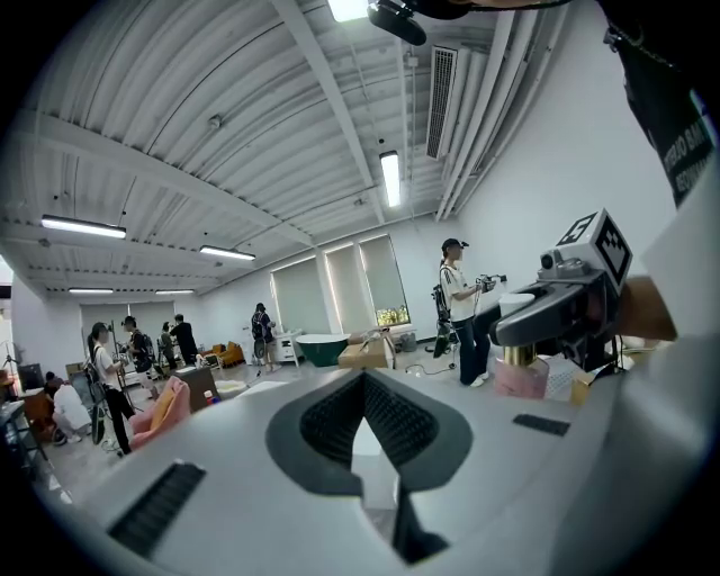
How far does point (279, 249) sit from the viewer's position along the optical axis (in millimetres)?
4094

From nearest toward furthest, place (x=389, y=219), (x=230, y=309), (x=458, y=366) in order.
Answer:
(x=458, y=366) → (x=389, y=219) → (x=230, y=309)

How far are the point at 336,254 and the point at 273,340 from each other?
2.680m

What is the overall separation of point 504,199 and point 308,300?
14.531 ft

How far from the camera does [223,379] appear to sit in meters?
3.157

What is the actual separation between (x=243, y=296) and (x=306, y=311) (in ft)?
7.639

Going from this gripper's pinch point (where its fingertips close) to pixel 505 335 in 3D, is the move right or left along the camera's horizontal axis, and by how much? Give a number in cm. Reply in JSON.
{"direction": "right", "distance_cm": 11.2}

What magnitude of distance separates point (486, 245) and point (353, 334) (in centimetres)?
300.2

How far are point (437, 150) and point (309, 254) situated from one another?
3.592 m

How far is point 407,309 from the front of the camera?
12.220ft

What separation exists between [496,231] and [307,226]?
342.8 centimetres

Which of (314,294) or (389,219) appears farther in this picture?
(314,294)

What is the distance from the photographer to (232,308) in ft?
15.886

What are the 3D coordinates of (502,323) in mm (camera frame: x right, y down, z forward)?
(120, 31, 118)

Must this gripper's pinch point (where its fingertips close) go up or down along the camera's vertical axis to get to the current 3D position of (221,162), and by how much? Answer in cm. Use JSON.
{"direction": "up", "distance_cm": 136.1}

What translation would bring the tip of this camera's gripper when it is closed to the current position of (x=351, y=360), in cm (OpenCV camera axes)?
(-14.2, 101.9, 226.0)

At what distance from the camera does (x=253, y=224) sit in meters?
2.627

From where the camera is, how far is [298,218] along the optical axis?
295.5cm

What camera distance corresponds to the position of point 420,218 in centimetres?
359.8

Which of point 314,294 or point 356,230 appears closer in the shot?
point 356,230

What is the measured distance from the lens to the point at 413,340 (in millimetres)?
3223

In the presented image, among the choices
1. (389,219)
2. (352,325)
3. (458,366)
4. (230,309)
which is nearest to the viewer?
(458,366)

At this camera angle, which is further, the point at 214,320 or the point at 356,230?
the point at 214,320

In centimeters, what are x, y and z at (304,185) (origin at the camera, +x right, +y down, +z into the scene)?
(-77.8, -141.9, 207.3)

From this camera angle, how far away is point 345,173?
6.719 feet

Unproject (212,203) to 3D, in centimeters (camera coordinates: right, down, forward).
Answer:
(-176.5, -100.7, 150.7)

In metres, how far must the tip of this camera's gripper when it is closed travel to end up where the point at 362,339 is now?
3.057
